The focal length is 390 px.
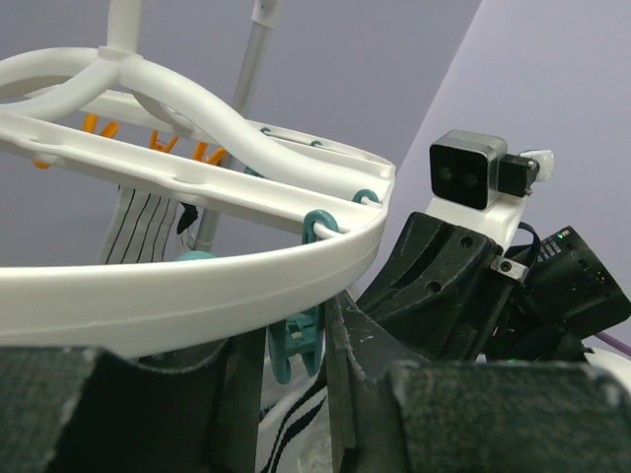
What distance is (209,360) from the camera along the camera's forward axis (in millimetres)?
71

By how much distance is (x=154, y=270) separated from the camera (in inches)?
2.86

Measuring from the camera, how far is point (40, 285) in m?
0.063

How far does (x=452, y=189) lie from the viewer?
0.827 ft

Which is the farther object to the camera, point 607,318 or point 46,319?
point 607,318

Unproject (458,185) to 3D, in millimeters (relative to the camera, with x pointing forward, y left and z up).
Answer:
(247, -93, 34)

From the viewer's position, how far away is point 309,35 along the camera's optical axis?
2.095 feet

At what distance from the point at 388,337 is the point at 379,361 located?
0.054 ft

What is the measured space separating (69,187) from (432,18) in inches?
28.29

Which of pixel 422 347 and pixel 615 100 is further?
pixel 615 100

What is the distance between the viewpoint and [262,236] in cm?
82.5

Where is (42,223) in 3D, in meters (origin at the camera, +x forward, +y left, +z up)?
(0.561, 0.399, 0.023)

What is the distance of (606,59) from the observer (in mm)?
632

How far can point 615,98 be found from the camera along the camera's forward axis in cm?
62.4

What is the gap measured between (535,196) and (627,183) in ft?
0.451

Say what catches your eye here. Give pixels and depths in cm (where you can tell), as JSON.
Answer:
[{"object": "thin striped sock", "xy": [133, 222]}, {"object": "teal clip", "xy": [296, 340], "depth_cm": 14.6}]

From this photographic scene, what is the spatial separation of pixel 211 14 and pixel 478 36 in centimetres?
56.1

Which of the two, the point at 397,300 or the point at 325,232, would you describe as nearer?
the point at 325,232
